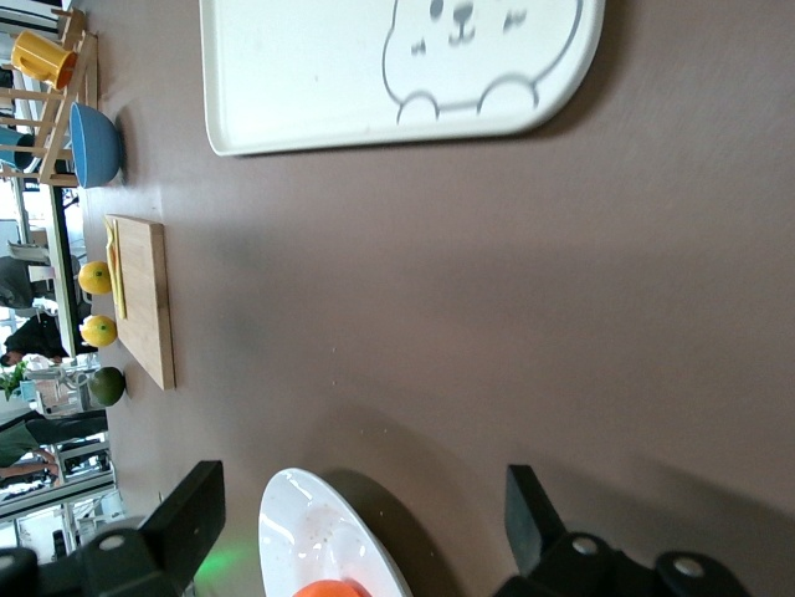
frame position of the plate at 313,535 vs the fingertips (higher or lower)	lower
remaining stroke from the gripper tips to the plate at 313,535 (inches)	7.9
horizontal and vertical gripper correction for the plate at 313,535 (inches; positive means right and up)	[-2.2, -5.9]
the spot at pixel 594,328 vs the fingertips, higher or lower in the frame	higher
